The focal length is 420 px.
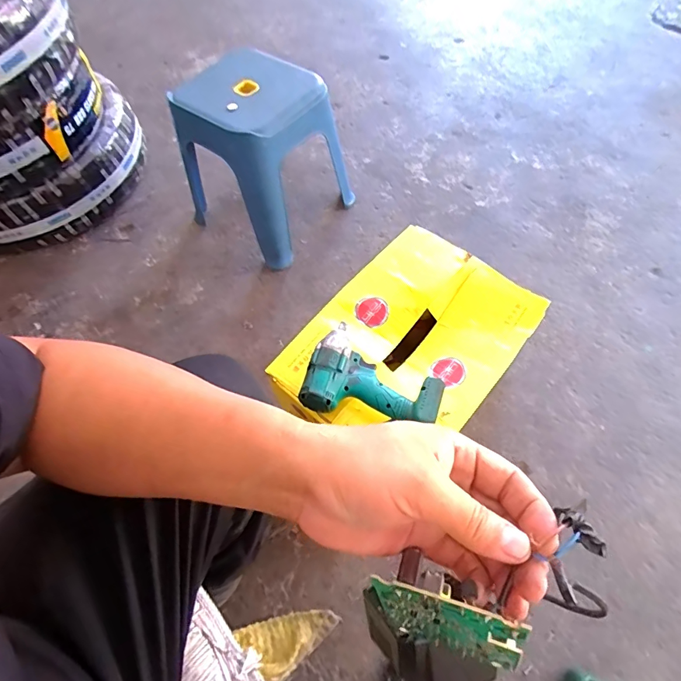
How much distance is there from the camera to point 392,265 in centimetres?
72.3

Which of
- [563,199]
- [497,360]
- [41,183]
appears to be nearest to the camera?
[497,360]

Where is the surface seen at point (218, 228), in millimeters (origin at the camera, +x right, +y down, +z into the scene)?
(-311, -284, 1057)

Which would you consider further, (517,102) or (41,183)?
(517,102)

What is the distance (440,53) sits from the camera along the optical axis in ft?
4.444

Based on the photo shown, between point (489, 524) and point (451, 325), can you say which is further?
point (451, 325)

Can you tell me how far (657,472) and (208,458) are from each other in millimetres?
841

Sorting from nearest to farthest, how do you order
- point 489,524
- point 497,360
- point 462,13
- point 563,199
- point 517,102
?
1. point 489,524
2. point 497,360
3. point 563,199
4. point 517,102
5. point 462,13

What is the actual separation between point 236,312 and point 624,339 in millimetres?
817

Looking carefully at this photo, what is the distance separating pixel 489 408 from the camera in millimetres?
810

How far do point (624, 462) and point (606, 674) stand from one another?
0.336 metres

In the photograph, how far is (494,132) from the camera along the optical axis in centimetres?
119.7

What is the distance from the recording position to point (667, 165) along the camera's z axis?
43.26 inches

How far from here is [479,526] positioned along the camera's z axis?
8.01 inches

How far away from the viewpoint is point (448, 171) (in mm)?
1129

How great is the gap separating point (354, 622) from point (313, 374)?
1.371 ft

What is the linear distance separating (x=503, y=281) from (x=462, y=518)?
1.840ft

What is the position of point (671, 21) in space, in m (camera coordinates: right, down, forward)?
(1.137, -1.095, 1.428)

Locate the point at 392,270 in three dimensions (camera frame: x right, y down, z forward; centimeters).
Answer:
(9.0, -12.2, 72.0)

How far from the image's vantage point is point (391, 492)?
0.198m

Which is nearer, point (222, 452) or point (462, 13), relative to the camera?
point (222, 452)

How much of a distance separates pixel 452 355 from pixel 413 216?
49.6 cm

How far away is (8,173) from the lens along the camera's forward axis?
0.897 metres
